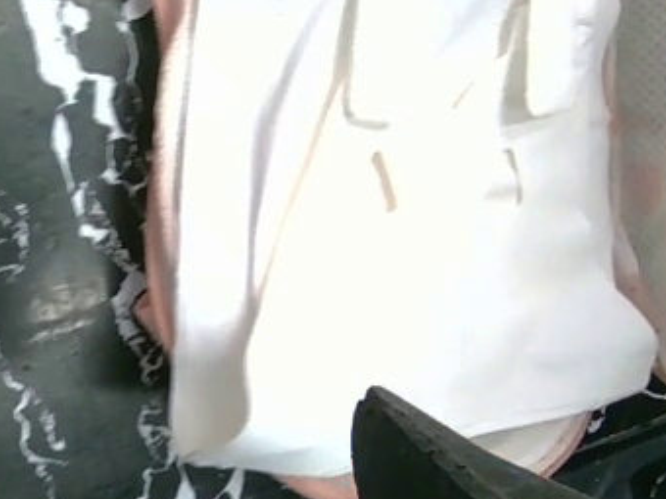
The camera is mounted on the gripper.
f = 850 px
1. Pixel (386, 345) or pixel (635, 357): which one is nearer the camera? Answer in a sentence.
Between pixel (386, 345) and pixel (635, 357), the one more in the foreground is pixel (386, 345).
2. Pixel (20, 220) or pixel (625, 2): which one is nearer the camera? Answer in a sentence.
Between pixel (20, 220) and pixel (625, 2), the one more in the foreground is pixel (20, 220).
3. Estimate the distance from the camera to pixel (420, 198). Tell me briefly.
Along the camera's viewing axis, pixel (420, 198) is 243 mm out.
4. How far apart are pixel (625, 2) and pixel (420, 198) in real space, point to point? Tell me briefly.
The distance separating pixel (625, 2) and pixel (420, 198) is roughly 100 mm.
5. At what distance from the camera does pixel (545, 100) appear? Tell me briefly.
Pixel (545, 100) has a depth from the camera of 261 mm.
